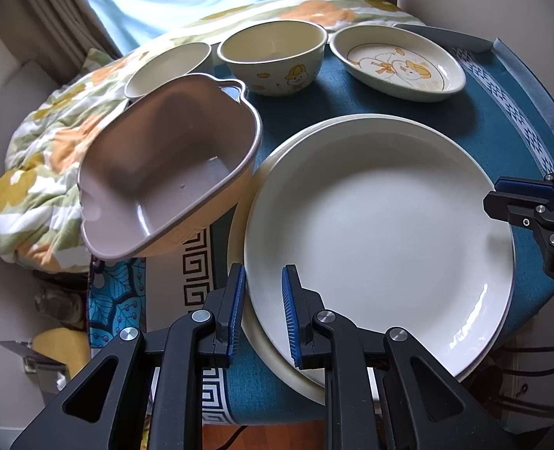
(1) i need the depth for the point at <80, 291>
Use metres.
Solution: 0.891m.
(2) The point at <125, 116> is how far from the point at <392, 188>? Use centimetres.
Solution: 25.1cm.
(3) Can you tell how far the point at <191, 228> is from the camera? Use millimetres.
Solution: 150mm.
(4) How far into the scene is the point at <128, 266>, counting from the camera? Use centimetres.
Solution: 18.9cm.
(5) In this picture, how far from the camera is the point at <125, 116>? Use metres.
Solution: 0.181m.
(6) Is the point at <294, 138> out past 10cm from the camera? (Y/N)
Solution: Y.
